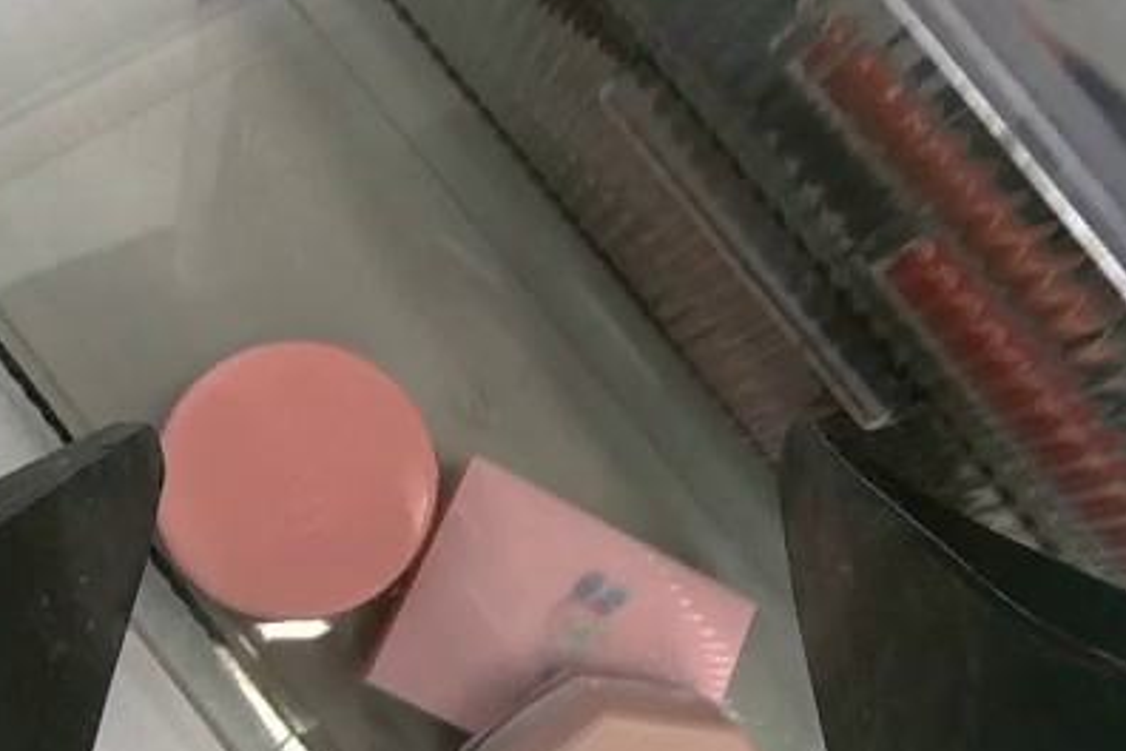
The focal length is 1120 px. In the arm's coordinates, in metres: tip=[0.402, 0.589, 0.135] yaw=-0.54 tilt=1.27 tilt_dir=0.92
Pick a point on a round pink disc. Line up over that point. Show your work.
Round pink disc: pixel (299, 456)
Going straight down, the gripper lands at: (349, 550)
Offset right in the image ~ -0.012 m
Offset up in the image ~ 0.017 m
Image right, in the arm's axes = (cos(yaw), sin(yaw)) = (cos(-0.54), sin(-0.54)) = (0.858, -0.514)
Image up, in the arm's axes = (-sin(yaw), cos(yaw)) = (0.514, 0.858)
Move = offset right * image right + offset up * image up = -0.012 * (0.858, -0.514) + 0.017 * (0.514, 0.858) = (-0.002, 0.021) m
New position = tip + move = (0.402, 0.589) + (-0.002, 0.021) = (0.400, 0.610) m
Distance to move = sqrt((-0.002)**2 + 0.021**2) = 0.021 m
Lined up before moving (within 0.02 m)? 0.021 >= 0.02, so no
